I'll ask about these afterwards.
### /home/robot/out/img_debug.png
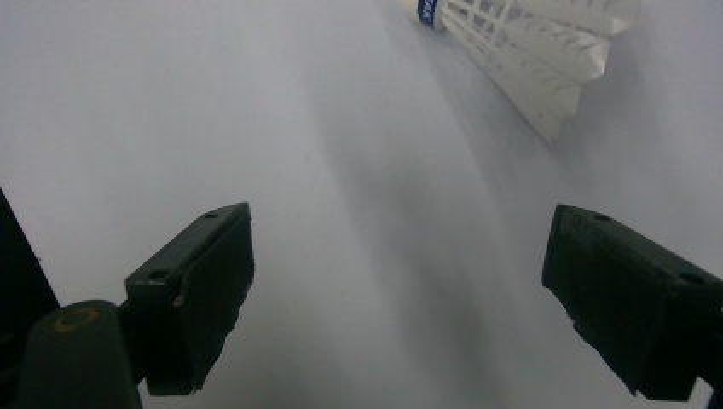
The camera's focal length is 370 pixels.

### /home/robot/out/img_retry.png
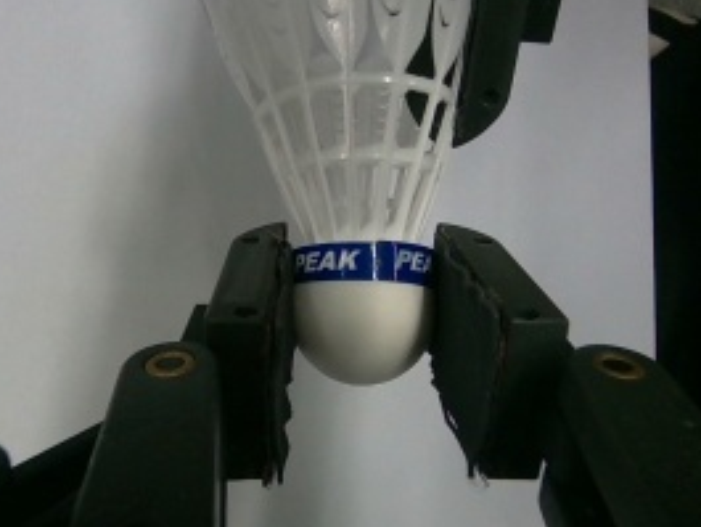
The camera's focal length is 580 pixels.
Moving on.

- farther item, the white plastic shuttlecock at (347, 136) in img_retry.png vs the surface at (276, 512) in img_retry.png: the surface at (276, 512) in img_retry.png
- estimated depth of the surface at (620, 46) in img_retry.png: 22.2 cm
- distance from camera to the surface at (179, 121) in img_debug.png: 16.8 cm
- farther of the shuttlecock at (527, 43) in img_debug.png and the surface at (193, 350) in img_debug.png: the shuttlecock at (527, 43) in img_debug.png
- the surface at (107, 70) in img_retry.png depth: 21.7 cm
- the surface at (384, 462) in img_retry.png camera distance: 18.7 cm
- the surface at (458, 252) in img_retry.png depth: 9.0 cm
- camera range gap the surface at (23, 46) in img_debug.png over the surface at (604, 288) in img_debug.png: 10.0 cm
